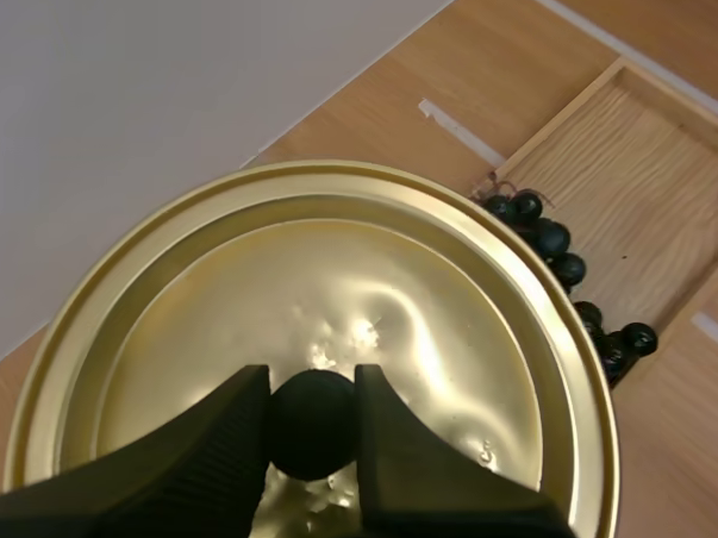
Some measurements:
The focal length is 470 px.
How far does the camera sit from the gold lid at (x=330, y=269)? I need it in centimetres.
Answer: The distance between the lens and the gold lid at (x=330, y=269) is 14.7 cm.
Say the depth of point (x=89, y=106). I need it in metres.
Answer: Point (x=89, y=106) has a depth from the camera of 0.239 m.
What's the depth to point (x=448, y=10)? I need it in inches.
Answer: The distance between the lens and point (x=448, y=10) is 16.4 in.
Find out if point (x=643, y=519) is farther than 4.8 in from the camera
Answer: yes
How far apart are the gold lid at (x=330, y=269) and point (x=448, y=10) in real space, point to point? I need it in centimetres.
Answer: The direct distance between the gold lid at (x=330, y=269) and point (x=448, y=10) works out to 37.0 cm.
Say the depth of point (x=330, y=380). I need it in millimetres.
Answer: From the viewpoint of this photo, point (x=330, y=380) is 120 mm away.
